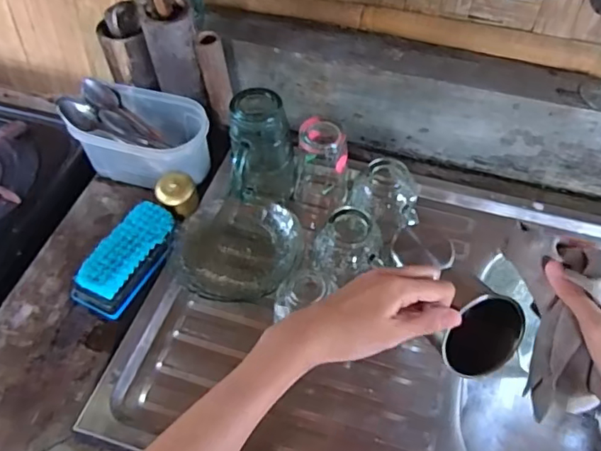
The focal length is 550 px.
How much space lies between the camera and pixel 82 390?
54.8 cm

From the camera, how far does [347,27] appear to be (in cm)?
68.7

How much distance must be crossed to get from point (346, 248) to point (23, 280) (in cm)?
35.9

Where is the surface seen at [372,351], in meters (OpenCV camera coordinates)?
(0.050, 0.088, 0.380)

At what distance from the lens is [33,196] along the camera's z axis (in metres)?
0.701

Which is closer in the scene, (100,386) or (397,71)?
(100,386)

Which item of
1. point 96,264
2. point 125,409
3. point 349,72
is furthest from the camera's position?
point 349,72

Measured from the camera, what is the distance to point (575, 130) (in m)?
0.609

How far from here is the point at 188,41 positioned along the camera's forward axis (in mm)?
623

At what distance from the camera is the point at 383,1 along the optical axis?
658 mm

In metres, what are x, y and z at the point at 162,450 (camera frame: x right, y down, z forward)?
(-0.089, 0.146, 0.359)

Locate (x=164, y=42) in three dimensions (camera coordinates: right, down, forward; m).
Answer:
(-0.151, -0.203, 0.612)

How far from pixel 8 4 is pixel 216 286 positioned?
56.3 cm

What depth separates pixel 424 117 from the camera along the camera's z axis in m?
0.654

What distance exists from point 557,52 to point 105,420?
0.616m

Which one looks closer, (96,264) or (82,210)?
(96,264)

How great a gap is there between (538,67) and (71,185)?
0.593m

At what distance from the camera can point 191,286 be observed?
0.582 m

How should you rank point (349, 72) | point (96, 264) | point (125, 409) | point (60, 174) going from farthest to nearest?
point (60, 174)
point (349, 72)
point (96, 264)
point (125, 409)

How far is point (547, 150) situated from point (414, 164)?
0.163m

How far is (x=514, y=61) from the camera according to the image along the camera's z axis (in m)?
0.640

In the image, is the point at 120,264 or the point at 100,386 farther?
the point at 120,264

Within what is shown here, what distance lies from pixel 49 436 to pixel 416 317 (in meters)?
0.369
